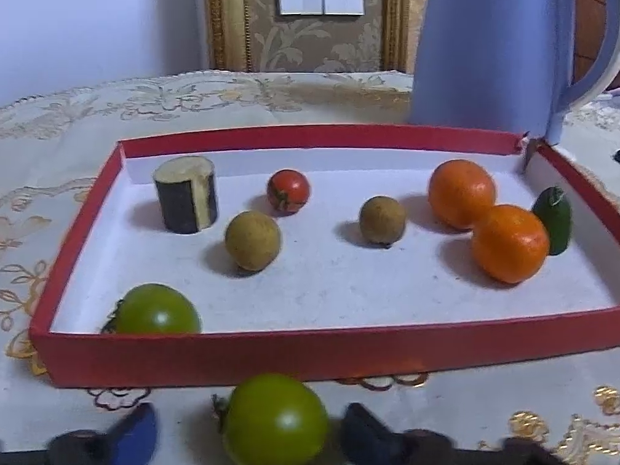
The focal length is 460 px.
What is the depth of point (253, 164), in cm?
31.1
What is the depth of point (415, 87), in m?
0.381
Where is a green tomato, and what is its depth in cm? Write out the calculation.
Location: (276, 423)
Edge pixels: (222, 425), (328, 425)
Size in pixels = 328 - 222 = 106 px
True size ~ 3.4 cm
Distance = focal length * true size / size in pixels = 460 * 3.4 / 106 = 14.8 cm
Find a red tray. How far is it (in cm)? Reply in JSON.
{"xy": [337, 307], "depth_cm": 21.4}
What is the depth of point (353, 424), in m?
0.129
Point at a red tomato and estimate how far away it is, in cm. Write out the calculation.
Location: (290, 190)
Edge pixels: (288, 169), (288, 213)
Size in pixels = 213 - 169 = 44 px
True size ~ 2.6 cm
Distance = focal length * true size / size in pixels = 460 * 2.6 / 44 = 27.2 cm
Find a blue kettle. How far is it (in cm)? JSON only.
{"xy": [498, 29], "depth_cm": 27.8}
